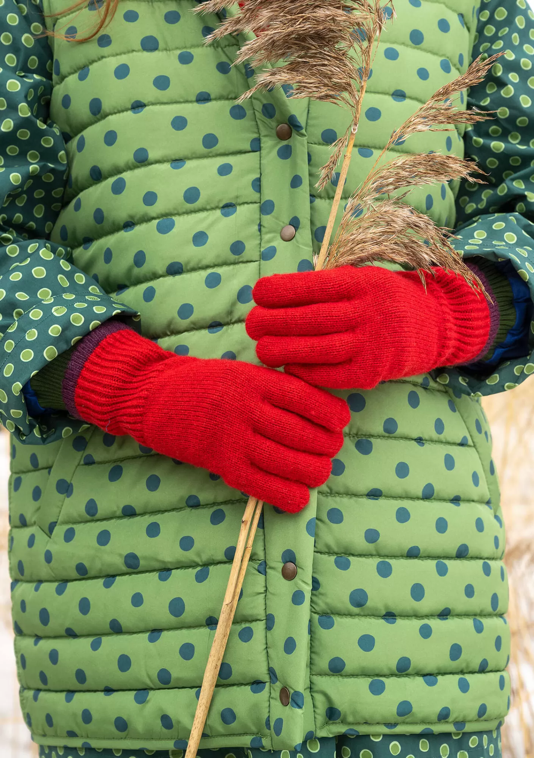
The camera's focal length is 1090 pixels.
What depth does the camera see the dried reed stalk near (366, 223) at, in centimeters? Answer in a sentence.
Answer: From the viewpoint of this photo, the dried reed stalk near (366, 223) is 83.8 cm away.
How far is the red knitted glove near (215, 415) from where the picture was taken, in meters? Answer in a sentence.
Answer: The z-distance from the camera to the red knitted glove near (215, 415) is 0.841 m.
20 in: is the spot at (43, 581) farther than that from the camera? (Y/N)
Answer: Y
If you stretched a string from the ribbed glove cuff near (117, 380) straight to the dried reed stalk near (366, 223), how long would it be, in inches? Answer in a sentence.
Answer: Between the ribbed glove cuff near (117, 380) and the dried reed stalk near (366, 223), the distance is 9.3 in.
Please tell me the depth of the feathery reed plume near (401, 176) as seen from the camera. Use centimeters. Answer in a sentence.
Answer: Measured from the camera, the feathery reed plume near (401, 176) is 84.3 cm away.
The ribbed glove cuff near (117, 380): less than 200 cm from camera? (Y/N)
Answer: Y
